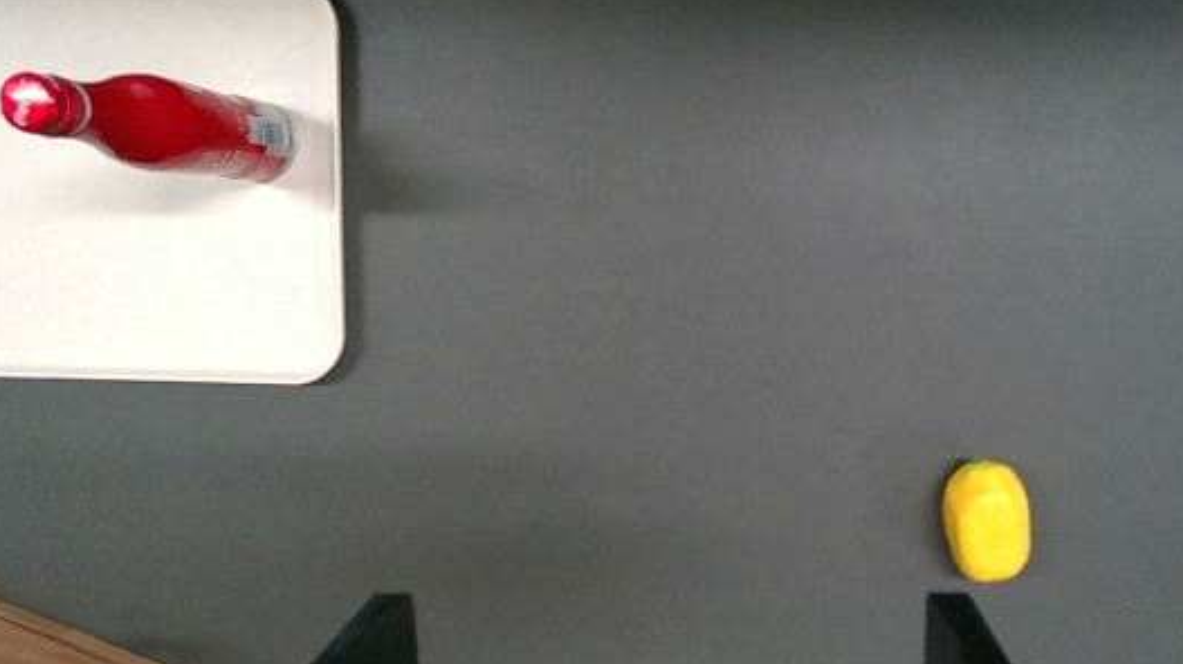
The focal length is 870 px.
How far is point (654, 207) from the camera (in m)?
0.565
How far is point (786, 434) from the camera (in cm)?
57.7
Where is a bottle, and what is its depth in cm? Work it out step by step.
Position in the image: (153, 122)
Opposite edges: (137, 164), (158, 77)
Span in pixels = √((158 - 137)² + (164 - 77)²) = 89 px
Real span ≈ 4.7 cm
Distance from the camera = focal length × real span / span in pixels = 870 × 4.7 / 89 = 45.9 cm
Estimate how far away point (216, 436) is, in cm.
58.5
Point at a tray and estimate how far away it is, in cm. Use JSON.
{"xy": [129, 272], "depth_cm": 57.6}
